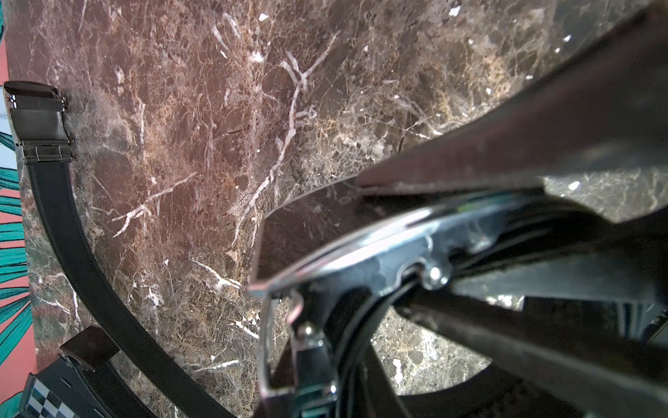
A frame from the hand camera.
What's the range from the camera to the spot at (530, 16) (cm)? Reply in plain English. Answer: Estimated at 17.1 centimeters.
Which object lies further away from the lens, the spot at (154, 403) or the spot at (154, 258)? Reply in plain English. Answer: It would be the spot at (154, 403).
is the spot at (143, 380) behind the spot at (241, 51) depth-wise
(yes/no) Answer: yes
Would you say the spot at (351, 154) sits under 50 centimeters away from the camera? (yes/no) Answer: yes
Estimate the camera's range to the spot at (193, 34). I need it in cm. Reply in plain English. Answer: 23.3 centimeters or so.
Let me check the distance from the spot at (241, 51) to the spot at (351, 154). I need it in cm. Reply in plain English. Answer: roughly 14.0 centimeters
